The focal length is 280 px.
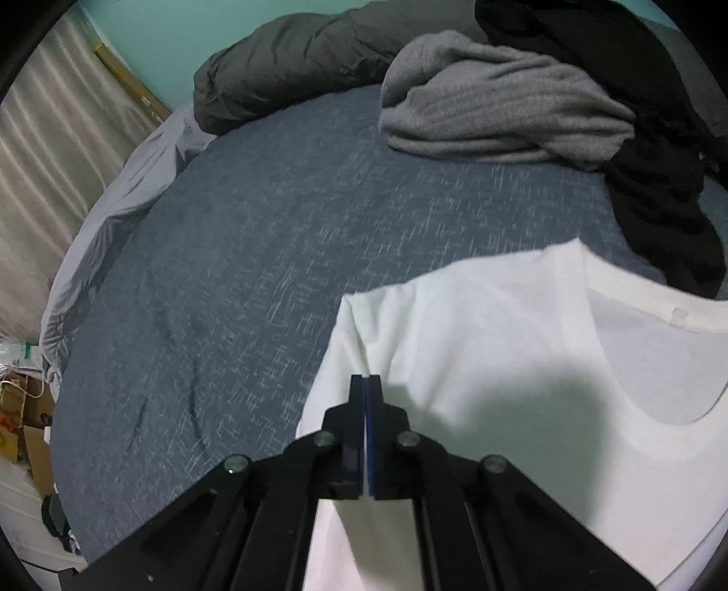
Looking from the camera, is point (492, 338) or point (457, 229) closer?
point (492, 338)

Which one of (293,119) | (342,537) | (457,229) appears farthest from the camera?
(293,119)

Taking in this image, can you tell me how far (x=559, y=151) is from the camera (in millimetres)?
169

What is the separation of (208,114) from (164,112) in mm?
970

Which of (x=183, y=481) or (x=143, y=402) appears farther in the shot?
(x=143, y=402)

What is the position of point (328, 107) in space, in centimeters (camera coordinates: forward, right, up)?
(39.8, -6.5, 36.7)

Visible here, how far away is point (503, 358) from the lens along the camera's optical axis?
0.130m

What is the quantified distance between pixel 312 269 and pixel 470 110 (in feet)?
0.640

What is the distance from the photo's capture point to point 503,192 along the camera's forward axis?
190 millimetres

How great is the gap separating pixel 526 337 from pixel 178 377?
11.32 inches

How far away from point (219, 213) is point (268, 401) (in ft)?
0.955

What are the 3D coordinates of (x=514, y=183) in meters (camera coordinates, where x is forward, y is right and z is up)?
(0.190, 0.124, 0.107)

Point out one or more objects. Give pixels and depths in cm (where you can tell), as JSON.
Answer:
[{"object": "white T-shirt", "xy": [501, 363], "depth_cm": 13.0}, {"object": "pale sheet", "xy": [113, 227]}, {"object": "black garment", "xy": [659, 182]}, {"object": "dark grey duvet", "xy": [290, 68]}, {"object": "grey sweater", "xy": [496, 108], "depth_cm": 16.9}]

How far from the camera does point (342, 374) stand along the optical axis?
0.149 m

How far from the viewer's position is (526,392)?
119 millimetres

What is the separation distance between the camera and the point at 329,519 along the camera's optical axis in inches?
4.38

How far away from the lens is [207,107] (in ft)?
1.589

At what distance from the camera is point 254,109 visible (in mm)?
494
